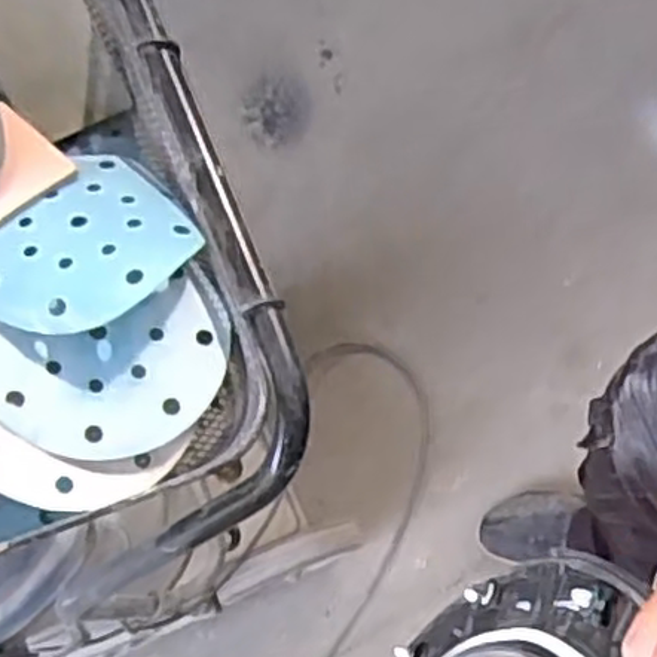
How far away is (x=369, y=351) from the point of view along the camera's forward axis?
135.3 centimetres

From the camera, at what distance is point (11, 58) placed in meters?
0.634

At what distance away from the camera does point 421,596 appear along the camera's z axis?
124.9 centimetres

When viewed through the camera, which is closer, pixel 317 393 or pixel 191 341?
pixel 191 341

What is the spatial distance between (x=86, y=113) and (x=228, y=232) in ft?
0.447

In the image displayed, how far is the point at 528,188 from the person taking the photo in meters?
1.431

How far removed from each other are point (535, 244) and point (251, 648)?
2.289 feet

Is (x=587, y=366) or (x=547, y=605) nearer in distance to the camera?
(x=547, y=605)

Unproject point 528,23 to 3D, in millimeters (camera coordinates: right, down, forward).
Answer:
(312, -465, 1529)

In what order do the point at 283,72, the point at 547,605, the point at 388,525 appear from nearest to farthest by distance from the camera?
the point at 547,605 → the point at 388,525 → the point at 283,72

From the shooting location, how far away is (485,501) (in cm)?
128.0

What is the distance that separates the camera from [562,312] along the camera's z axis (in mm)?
1371

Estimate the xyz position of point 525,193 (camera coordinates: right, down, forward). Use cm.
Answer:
(29.2, -19.5, 142.9)

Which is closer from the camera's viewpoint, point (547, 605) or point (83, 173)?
point (547, 605)

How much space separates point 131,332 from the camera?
574 millimetres

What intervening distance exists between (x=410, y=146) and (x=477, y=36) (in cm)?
22.5

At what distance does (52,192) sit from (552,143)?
99.8 centimetres

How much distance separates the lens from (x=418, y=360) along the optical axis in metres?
1.364

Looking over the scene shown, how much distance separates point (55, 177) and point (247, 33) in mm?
960

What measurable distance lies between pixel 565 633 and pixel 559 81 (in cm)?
114.9

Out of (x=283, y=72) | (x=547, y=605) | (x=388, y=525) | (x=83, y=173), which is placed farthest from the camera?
(x=283, y=72)

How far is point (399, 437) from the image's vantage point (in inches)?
51.88

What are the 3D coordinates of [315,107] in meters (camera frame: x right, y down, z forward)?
(-0.014, -0.318, 1.469)
